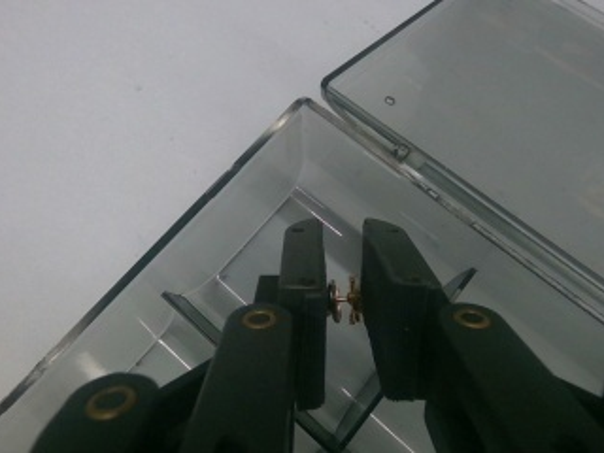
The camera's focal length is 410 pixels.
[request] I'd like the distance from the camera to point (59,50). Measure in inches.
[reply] 6.6
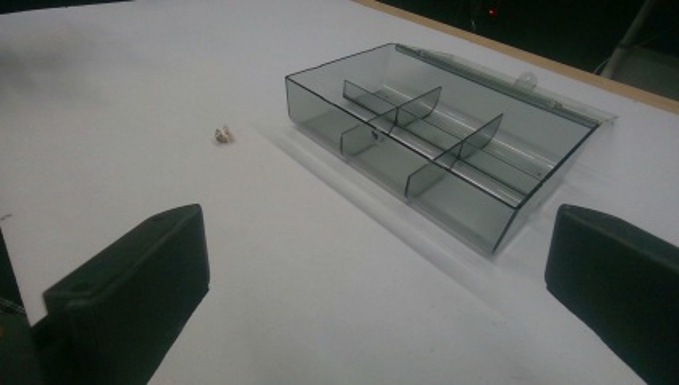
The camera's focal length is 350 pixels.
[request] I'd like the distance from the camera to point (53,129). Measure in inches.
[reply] 10.5
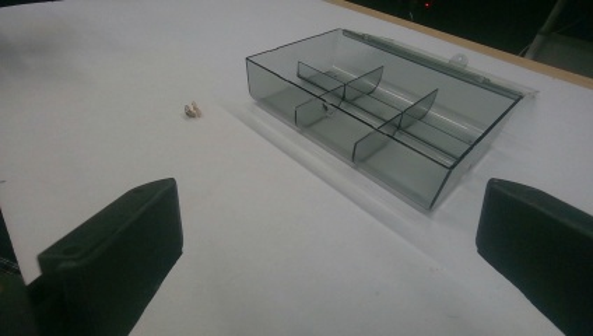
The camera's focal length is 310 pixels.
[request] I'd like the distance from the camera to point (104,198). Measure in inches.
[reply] 7.6
